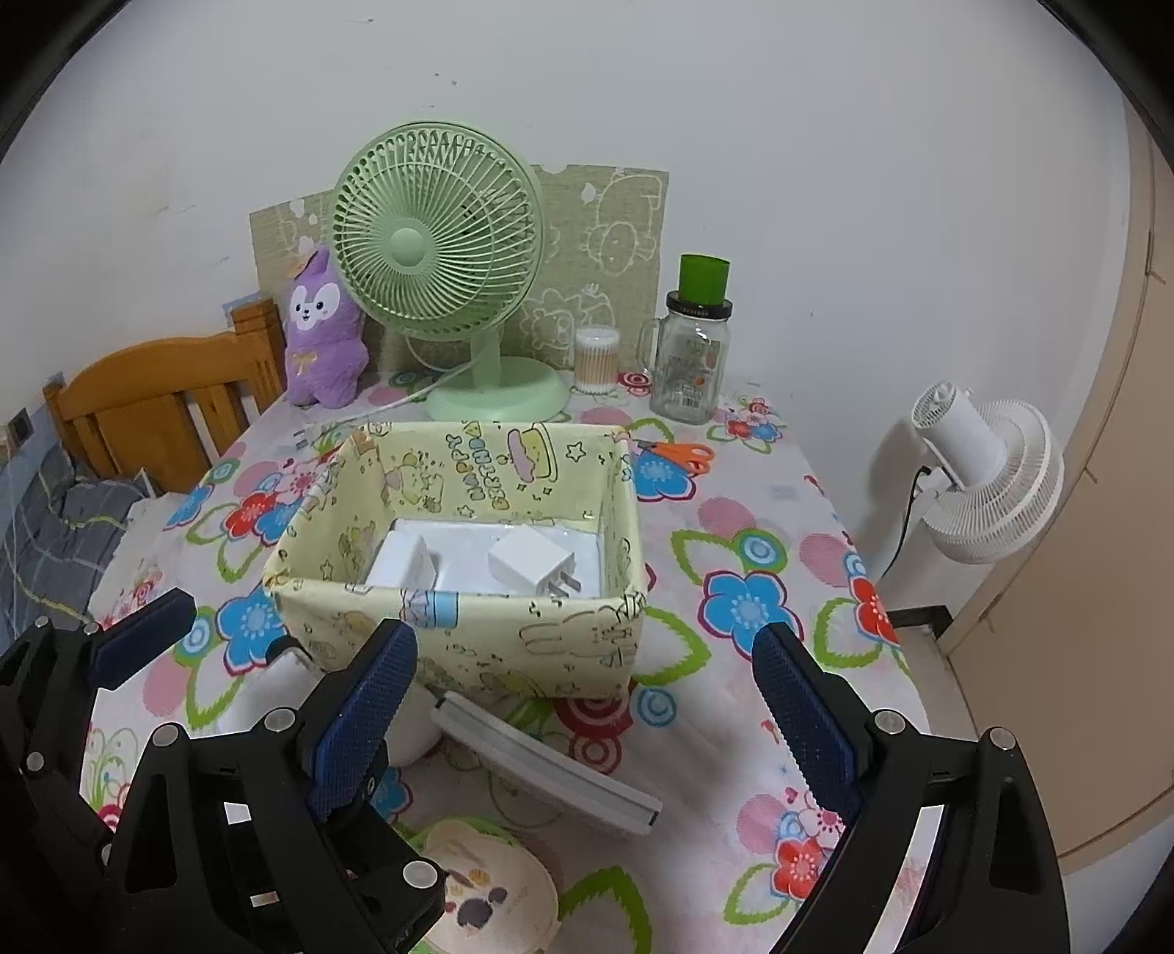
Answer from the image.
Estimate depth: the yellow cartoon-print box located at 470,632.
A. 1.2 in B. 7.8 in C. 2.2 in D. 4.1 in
B
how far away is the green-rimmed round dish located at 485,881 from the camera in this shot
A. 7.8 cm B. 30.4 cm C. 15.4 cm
C
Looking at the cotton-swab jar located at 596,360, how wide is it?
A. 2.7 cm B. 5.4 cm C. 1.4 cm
B
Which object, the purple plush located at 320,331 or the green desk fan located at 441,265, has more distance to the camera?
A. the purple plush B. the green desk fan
A
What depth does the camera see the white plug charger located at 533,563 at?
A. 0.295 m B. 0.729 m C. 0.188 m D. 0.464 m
A
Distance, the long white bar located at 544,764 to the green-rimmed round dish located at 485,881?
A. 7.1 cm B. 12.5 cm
A
